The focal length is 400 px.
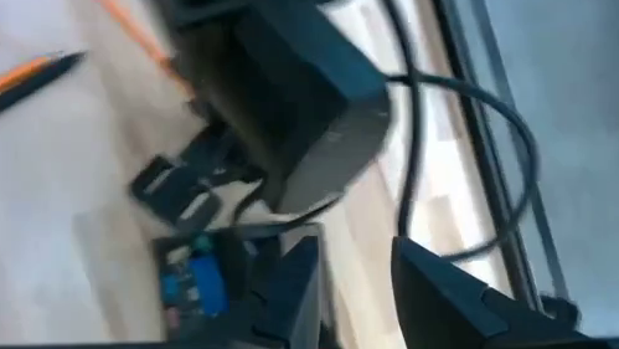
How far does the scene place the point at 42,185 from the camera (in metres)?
0.306

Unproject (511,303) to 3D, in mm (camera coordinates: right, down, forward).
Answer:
(36, 23, 69)

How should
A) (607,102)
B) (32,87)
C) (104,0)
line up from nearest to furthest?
(32,87) < (104,0) < (607,102)

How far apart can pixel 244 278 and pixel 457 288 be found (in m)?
0.278

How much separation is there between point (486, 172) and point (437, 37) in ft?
0.552

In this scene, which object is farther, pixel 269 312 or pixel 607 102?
pixel 607 102

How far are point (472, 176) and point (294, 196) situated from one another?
342mm

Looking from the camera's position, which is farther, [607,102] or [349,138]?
[607,102]

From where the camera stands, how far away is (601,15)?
2.240 m

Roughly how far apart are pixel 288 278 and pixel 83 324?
0.970 feet

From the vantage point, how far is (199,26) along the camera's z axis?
0.190m

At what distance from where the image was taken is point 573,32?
2124 millimetres

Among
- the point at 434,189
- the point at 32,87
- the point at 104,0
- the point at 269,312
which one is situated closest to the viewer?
the point at 269,312

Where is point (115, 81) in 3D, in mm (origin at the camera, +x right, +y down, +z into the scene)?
(-156, -75, 333)

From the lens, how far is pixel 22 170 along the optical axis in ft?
0.990

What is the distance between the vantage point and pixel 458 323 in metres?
0.067

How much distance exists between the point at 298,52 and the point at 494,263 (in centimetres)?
41.1

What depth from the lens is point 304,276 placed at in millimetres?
79

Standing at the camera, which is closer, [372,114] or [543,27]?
[372,114]

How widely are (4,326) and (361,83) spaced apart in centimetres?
30.1

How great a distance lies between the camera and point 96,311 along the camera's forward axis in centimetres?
31.0

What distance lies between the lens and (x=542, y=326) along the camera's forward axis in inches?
2.43

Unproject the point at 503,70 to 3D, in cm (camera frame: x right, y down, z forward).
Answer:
(91.3, -49.1, 187.3)
